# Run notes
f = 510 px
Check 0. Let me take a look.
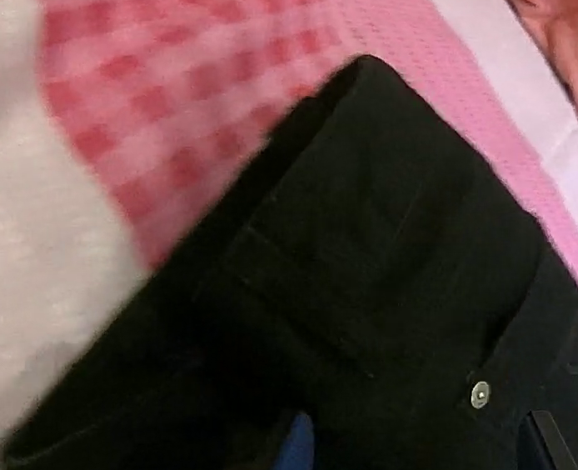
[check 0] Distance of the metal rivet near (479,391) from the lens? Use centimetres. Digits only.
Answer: 15.7
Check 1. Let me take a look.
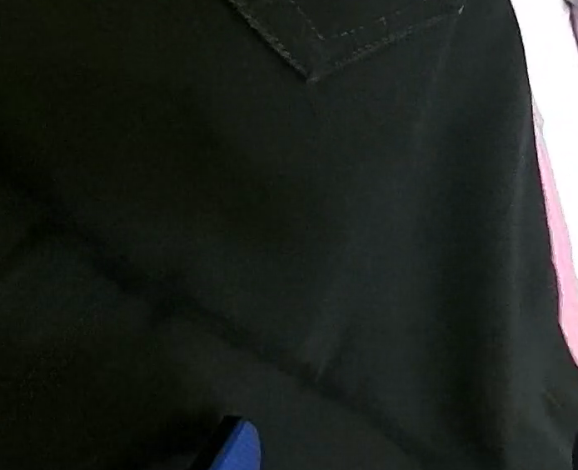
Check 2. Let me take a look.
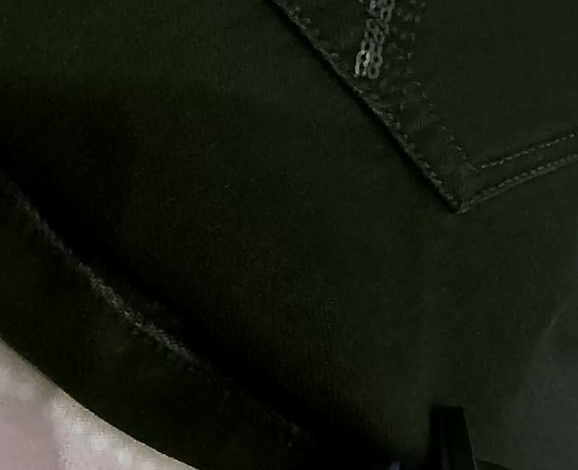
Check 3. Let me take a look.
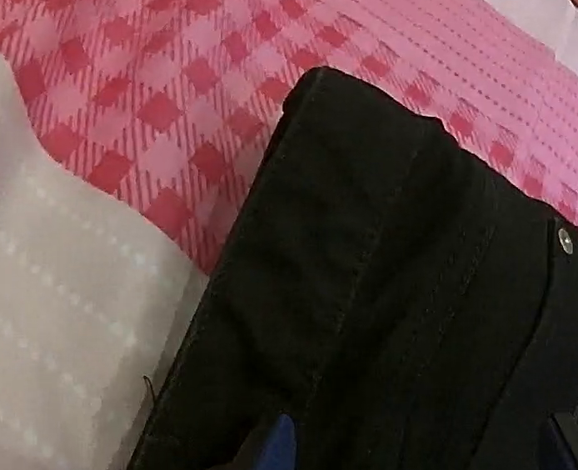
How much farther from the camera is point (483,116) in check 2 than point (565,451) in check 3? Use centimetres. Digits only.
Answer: 2.3
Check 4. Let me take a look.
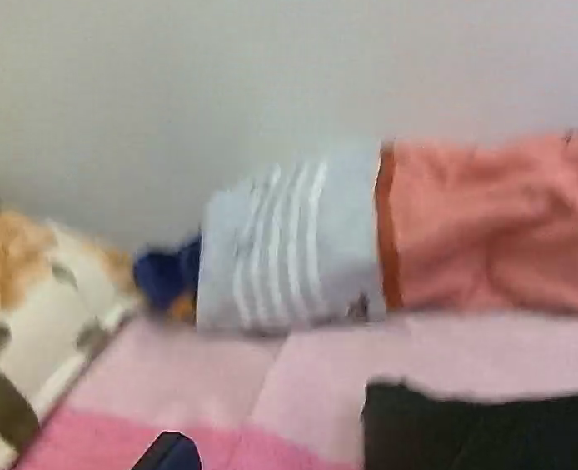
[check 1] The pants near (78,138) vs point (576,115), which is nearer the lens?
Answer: pants near (78,138)
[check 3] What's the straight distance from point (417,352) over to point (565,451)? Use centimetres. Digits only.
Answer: 5.8
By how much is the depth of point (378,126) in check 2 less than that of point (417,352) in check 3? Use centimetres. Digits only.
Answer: 4.2
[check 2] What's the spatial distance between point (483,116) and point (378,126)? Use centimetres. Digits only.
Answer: 2.9
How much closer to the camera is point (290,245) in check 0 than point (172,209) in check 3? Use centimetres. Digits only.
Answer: 2.3
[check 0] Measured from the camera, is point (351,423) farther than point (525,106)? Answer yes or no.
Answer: no
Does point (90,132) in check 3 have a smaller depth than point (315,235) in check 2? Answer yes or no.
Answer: no
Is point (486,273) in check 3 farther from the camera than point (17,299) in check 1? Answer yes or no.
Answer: yes
